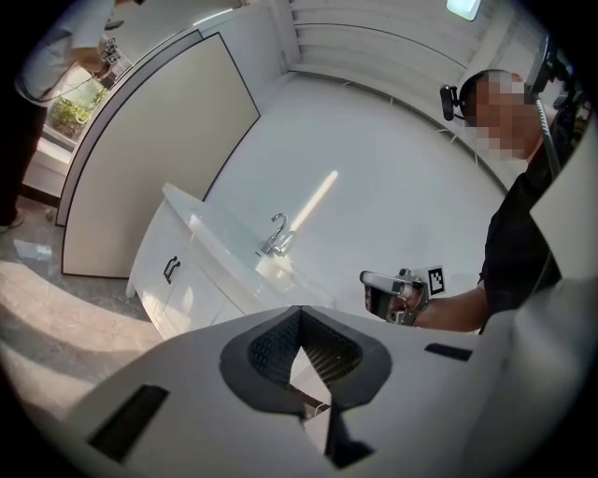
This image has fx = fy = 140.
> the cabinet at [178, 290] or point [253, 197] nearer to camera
the cabinet at [178, 290]
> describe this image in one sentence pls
A fisheye view from above a dark-jawed gripper shows a white room with a white sink cabinet, a person in black with head-mounted gear and a device at their hand on the right, and another person partly visible at the upper left by a window.
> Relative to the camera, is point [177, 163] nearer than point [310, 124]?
yes
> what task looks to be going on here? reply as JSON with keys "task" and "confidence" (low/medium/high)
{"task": "person using a hand-worn or handheld gripper device near a sink, possibly recording a manipulation demo", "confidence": "medium"}
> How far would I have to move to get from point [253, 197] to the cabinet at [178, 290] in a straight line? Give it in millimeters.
around 785 millimeters
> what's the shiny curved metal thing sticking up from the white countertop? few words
a sink faucet
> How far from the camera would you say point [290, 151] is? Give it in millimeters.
around 1046 millimeters
